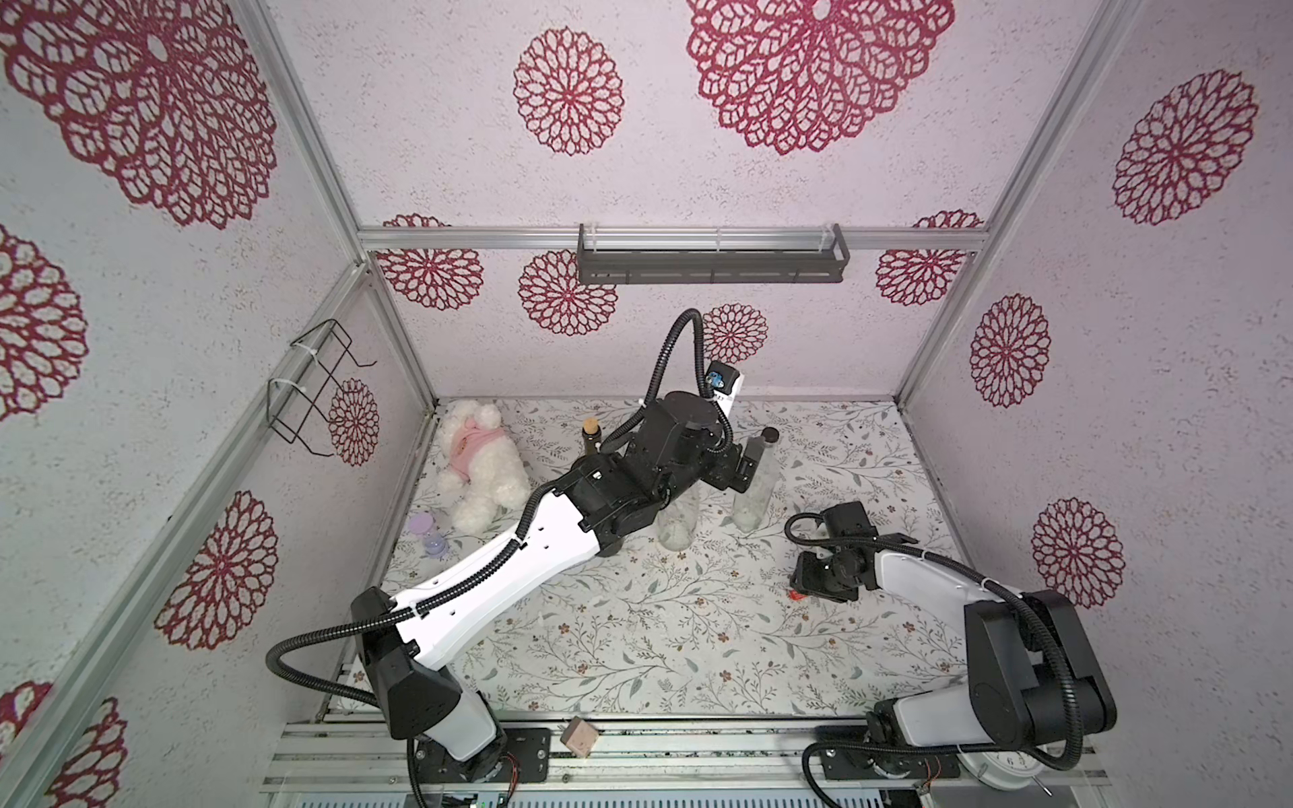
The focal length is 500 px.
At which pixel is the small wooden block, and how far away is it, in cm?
(580, 738), 75.4 cm
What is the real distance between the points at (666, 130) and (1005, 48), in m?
0.511
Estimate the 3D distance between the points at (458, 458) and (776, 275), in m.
0.717
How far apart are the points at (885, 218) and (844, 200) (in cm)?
9.4
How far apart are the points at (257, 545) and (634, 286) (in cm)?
79.2
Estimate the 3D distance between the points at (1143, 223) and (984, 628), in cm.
63.6
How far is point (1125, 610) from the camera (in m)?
0.714
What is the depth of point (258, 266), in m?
0.725
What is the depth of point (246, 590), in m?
0.711
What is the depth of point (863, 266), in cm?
102.1
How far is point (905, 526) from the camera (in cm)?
101.1
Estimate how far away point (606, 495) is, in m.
0.472
